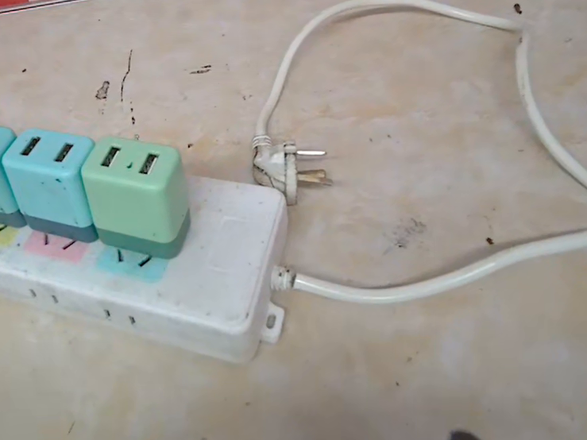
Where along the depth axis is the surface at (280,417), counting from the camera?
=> Approximately 23 centimeters
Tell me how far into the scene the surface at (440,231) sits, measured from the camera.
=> Approximately 30 centimeters
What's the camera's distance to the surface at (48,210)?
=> Approximately 24 centimeters
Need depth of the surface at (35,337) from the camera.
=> Approximately 25 centimeters
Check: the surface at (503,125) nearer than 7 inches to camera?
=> No
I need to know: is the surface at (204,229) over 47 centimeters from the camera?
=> No
